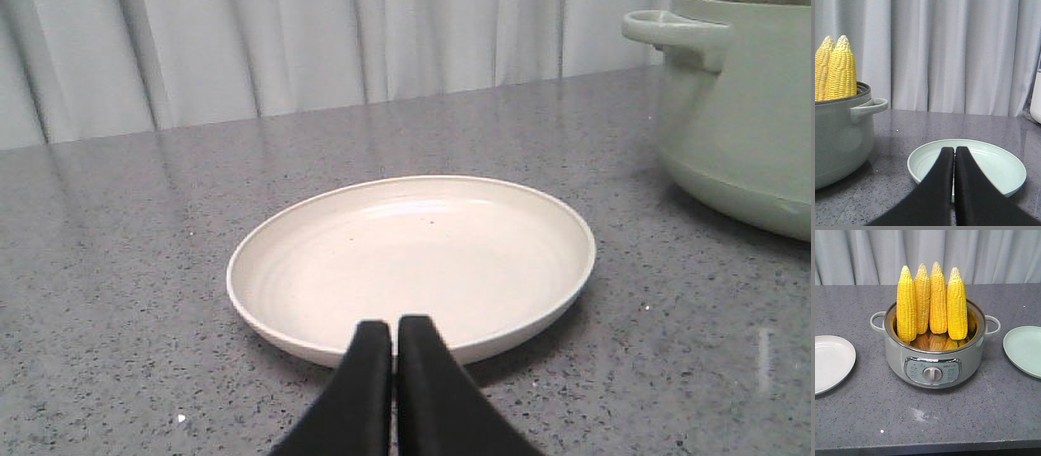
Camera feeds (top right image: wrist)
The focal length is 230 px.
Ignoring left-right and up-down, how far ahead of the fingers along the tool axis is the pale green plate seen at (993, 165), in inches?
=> 10.2 in or so.
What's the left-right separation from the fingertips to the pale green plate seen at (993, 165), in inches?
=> For the pale green plate seen at (993, 165): 2.9 in right.
